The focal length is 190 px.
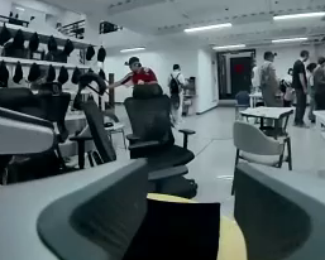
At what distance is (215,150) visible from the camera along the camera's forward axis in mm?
3102

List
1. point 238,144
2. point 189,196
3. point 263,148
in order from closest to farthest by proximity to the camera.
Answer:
1. point 189,196
2. point 263,148
3. point 238,144

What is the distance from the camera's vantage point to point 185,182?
132.1 centimetres

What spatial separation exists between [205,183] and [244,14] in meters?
3.891

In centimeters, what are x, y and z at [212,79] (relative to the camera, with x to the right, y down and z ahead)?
(132.7, -128.1, 478.0)

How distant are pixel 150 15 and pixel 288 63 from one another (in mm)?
3479

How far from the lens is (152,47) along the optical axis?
4.647 metres

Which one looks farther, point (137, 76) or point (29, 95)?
point (137, 76)

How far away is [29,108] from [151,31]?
3631 mm

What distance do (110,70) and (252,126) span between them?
4994 mm

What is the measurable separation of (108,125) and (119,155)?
0.555 metres

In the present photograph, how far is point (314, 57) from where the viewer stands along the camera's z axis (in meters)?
3.353

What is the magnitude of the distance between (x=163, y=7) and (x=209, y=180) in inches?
129.59

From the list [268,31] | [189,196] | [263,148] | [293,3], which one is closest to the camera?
[189,196]

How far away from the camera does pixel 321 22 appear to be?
111.95 inches

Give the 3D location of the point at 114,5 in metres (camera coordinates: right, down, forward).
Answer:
(-1.151, -2.618, 3.547)

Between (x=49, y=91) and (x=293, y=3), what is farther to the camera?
(x=293, y=3)

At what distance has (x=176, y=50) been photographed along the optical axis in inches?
171.65

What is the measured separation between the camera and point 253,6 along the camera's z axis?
127.31 inches

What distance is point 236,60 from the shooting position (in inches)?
173.28

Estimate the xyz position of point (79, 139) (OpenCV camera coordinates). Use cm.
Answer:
(-64.7, 9.3, 150.4)

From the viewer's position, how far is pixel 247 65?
4299 mm

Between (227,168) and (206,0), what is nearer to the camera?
(227,168)
